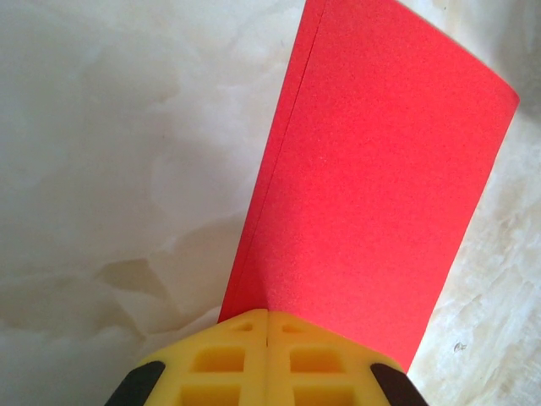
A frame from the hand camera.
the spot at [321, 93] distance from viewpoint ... 82 mm.
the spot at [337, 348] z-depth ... 70 mm.
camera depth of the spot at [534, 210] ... 174 mm.
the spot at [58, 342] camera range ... 66 mm.
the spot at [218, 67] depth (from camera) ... 67 mm.
